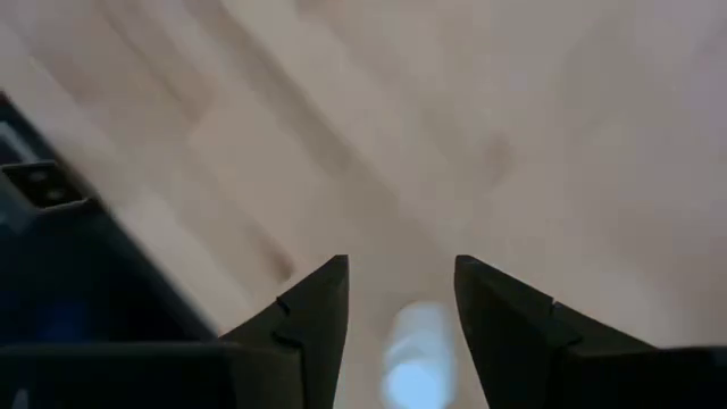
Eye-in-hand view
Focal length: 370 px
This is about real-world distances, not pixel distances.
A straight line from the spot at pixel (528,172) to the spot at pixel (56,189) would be 34.0 cm long.
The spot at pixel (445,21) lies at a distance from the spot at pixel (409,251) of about 15.0 cm.
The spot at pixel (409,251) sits 25.6 cm from the camera.
